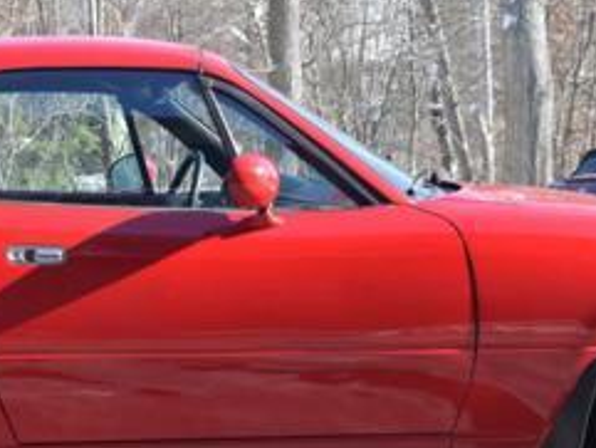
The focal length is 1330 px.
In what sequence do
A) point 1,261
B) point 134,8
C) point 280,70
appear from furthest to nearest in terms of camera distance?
point 134,8 > point 280,70 > point 1,261

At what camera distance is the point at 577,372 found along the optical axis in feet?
13.0

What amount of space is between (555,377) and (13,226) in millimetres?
1612

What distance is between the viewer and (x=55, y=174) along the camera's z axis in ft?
12.4

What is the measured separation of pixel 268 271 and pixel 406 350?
0.46 meters

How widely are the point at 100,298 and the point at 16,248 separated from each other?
0.88ft

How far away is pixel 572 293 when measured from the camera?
12.9 ft

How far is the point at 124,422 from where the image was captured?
3.66 metres

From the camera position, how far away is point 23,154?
3761 mm

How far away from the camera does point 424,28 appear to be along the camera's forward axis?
3022 cm

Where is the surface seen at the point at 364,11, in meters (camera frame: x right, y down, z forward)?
(1.60, -5.21, 32.99)

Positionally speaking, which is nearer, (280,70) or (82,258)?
(82,258)

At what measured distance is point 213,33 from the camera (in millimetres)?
32389

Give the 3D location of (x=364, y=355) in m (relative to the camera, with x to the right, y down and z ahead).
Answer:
(0.18, 0.37, 3.79)

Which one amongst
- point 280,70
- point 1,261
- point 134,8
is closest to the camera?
point 1,261

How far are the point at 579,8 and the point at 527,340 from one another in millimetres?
27207

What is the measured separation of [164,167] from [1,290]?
0.62 meters

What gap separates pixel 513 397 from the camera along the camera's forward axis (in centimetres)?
392

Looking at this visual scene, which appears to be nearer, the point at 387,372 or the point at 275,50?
the point at 387,372

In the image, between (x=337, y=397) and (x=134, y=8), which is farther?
(x=134, y=8)

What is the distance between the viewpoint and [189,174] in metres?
3.84

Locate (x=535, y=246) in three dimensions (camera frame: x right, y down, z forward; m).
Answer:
(0.68, 0.06, 3.94)

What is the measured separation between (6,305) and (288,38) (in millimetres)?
10509
